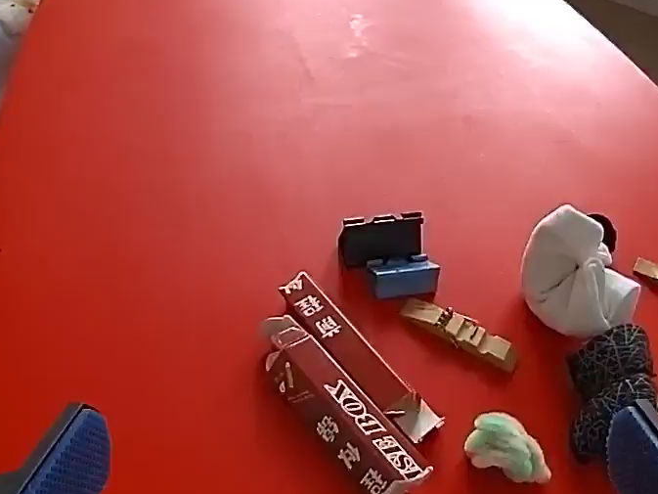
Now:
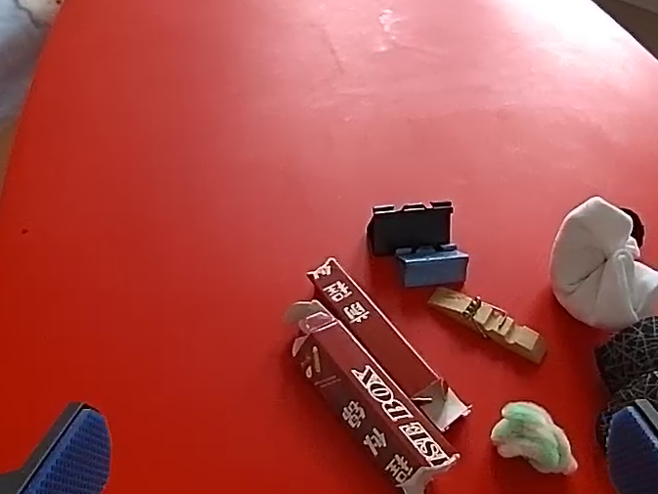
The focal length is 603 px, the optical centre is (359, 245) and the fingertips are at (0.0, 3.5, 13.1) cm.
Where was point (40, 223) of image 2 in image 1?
[14, 241]
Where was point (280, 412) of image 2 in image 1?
[255, 428]
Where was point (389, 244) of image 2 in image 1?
[360, 256]
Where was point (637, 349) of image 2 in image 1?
[609, 357]
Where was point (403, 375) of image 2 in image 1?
[375, 388]
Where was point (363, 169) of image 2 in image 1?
[332, 180]
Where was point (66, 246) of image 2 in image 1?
[41, 264]
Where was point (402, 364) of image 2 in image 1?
[374, 377]
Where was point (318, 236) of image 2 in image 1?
[289, 250]
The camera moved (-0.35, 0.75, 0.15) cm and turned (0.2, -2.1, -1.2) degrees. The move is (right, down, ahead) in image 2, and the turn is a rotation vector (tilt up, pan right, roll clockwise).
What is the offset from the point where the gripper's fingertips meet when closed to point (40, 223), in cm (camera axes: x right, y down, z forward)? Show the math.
In image 1: (14, 241)
Lens distortion: too large to triangulate
Depth by eye ≈ 29.2 cm
Right of the camera ≈ -17.2 cm
Down from the camera ≈ -1.2 cm
Offset = (right, down, depth) - fingertips = (-17.2, -1.2, 29.2) - (0.0, 3.5, 13.1) = (-17.2, -4.7, 16.1) cm
If I closed now, would that point be between the fingertips? no
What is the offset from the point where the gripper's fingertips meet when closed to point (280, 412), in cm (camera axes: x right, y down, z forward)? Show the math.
In image 1: (255, 428)
Lens distortion: too large to triangulate
Depth by eye ≈ 23.6 cm
Right of the camera ≈ -3.2 cm
Down from the camera ≈ 6.8 cm
Offset = (right, down, depth) - fingertips = (-3.2, 6.8, 23.6) - (0.0, 3.5, 13.1) = (-3.2, 3.3, 10.5) cm
If I closed now, would that point be between the fingertips? no
